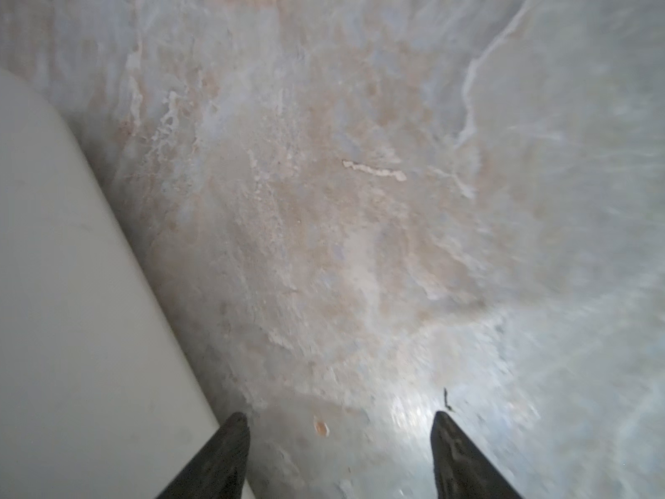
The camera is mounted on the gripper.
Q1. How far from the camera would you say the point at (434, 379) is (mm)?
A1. 127 mm.

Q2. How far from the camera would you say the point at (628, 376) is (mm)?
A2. 105 mm.

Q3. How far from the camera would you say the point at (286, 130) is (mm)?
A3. 130 mm.

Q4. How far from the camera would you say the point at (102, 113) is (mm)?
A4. 157 mm.

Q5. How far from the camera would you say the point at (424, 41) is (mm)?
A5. 110 mm.

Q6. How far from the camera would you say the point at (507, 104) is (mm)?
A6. 105 mm.

